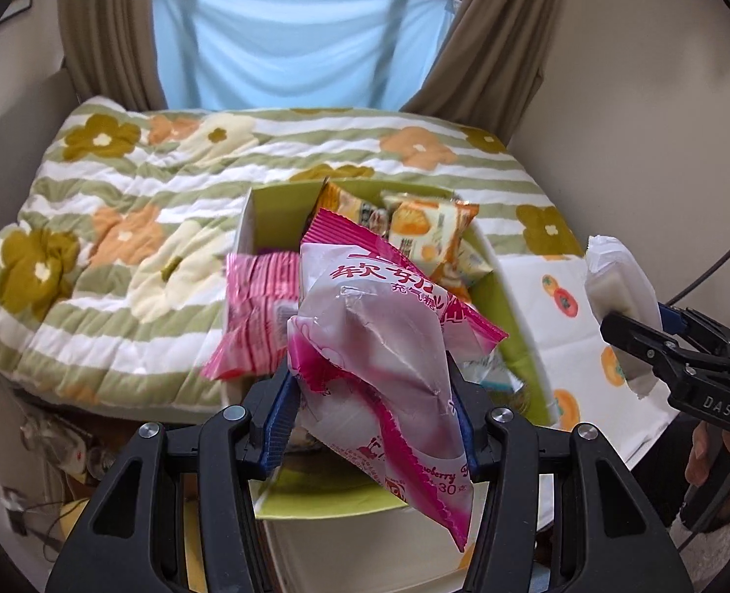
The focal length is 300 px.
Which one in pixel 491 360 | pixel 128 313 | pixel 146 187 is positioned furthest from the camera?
pixel 146 187

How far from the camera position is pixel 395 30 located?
983mm

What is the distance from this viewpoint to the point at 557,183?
1.077m

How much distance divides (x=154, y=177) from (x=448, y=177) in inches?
36.69

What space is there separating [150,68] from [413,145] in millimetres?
1190

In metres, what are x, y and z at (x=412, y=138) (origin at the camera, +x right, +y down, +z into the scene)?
(0.175, -0.582, 1.006)

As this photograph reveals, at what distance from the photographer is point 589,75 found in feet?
2.387

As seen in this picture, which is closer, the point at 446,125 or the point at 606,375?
the point at 606,375

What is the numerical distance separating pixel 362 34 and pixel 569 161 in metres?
1.077

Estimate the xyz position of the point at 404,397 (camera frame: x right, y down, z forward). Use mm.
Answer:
(12, 31, 90)

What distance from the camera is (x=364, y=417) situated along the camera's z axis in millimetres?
97

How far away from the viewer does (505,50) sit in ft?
3.119

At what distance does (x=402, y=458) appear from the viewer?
0.090m

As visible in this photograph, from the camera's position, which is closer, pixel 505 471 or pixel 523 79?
pixel 505 471

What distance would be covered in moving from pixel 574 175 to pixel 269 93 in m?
1.421

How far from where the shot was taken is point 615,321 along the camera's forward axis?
0.150 m

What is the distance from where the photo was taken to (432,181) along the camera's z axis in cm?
88.3

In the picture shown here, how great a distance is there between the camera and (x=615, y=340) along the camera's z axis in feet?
0.495

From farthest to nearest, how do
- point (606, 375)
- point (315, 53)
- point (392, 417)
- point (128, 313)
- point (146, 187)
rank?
point (315, 53) > point (146, 187) > point (128, 313) > point (606, 375) > point (392, 417)

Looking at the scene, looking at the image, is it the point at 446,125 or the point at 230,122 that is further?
the point at 446,125

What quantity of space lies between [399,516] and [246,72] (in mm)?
1568

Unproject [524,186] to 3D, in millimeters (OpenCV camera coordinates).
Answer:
(613, -416, 994)

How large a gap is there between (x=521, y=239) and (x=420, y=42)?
1.090 meters
